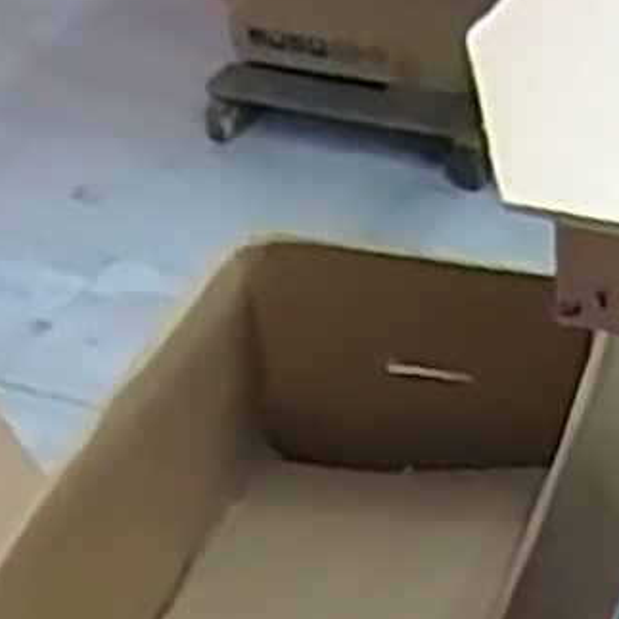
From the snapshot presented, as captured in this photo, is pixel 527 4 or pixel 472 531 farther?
pixel 472 531

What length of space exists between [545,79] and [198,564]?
2.896 feet

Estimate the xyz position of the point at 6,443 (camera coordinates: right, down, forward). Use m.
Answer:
(-0.299, 0.134, 1.524)

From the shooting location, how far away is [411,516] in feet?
4.962

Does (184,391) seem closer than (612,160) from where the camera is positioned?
No

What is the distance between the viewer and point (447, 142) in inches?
88.67

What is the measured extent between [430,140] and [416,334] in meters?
0.782

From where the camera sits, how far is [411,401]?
157.7 centimetres

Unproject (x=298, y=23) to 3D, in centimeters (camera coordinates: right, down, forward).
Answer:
(-1.6, -43.9, 238.9)

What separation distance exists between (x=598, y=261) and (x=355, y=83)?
160.4 centimetres

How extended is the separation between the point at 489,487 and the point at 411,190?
34.81 inches

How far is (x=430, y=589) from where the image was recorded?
4.455ft

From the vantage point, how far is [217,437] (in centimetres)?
148.8

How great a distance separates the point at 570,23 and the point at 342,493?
92.4cm

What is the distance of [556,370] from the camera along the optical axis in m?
1.474

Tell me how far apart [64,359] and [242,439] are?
0.589 meters

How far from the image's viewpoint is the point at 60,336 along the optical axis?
7.027 feet

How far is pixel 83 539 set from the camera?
52.58 inches

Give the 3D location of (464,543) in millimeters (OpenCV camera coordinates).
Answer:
(147, 222, 1421)

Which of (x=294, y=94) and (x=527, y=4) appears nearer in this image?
(x=527, y=4)

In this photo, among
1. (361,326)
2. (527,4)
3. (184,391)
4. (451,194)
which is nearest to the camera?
(527,4)

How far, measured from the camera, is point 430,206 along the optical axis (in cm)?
231.3

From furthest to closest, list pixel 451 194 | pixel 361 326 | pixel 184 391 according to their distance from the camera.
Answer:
pixel 451 194 → pixel 361 326 → pixel 184 391
